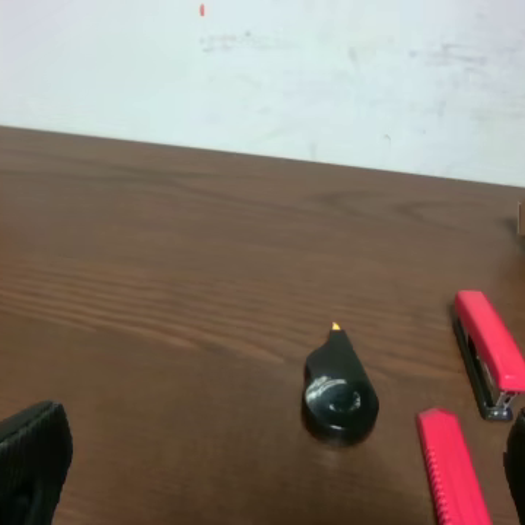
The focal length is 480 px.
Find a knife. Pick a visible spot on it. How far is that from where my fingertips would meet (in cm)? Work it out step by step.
Where the fingertips would meet: pixel (281, 430), depth ≈ 9.5 cm
Knife: pixel (452, 467), depth ≈ 25.2 cm
Ahead = object depth - fingertip depth = 25.2 - 9.5 = 15.7 cm
Right of the fingertips ≈ 9.0 cm
Down from the fingertips ≈ 7.6 cm
Straight-line distance = √(ahead² + right² + down²) = √(15.7² + 9.0² + 7.6²) = 19.6 cm
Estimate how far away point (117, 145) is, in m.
0.628
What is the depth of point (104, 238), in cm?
44.2
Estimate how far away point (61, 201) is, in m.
0.495
